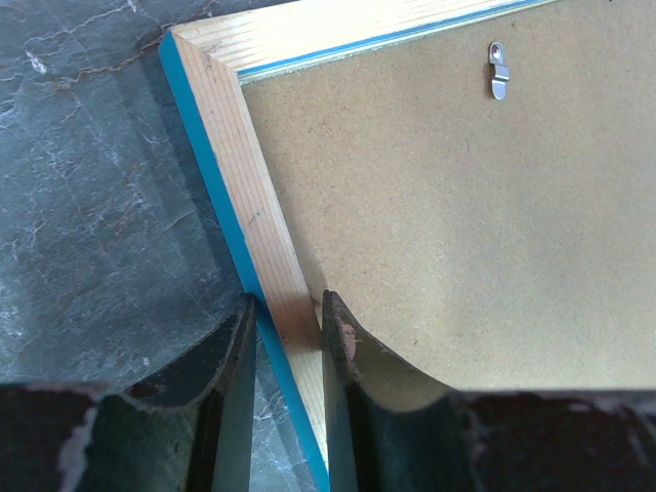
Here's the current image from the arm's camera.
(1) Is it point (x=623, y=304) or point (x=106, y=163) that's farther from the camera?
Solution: point (x=623, y=304)
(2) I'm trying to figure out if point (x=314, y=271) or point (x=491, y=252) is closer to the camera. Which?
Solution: point (x=314, y=271)
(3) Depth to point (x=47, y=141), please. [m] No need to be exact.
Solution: 0.12
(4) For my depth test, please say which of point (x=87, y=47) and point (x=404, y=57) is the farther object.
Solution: point (x=404, y=57)
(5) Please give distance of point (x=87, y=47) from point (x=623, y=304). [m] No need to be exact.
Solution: 0.26
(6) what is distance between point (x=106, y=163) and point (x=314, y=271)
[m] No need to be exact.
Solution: 0.07
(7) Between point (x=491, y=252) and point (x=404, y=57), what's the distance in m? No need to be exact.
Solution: 0.09
